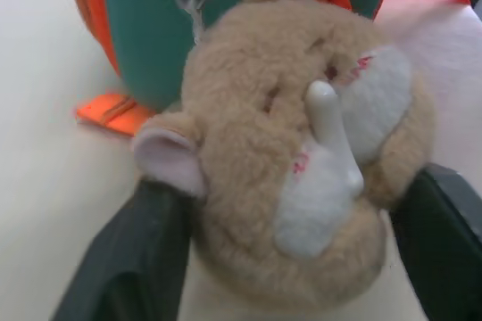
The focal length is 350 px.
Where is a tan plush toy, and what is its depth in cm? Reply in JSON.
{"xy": [293, 147], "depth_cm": 7.3}
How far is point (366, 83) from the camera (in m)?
0.080
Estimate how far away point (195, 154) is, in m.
0.074
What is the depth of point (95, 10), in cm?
12.5
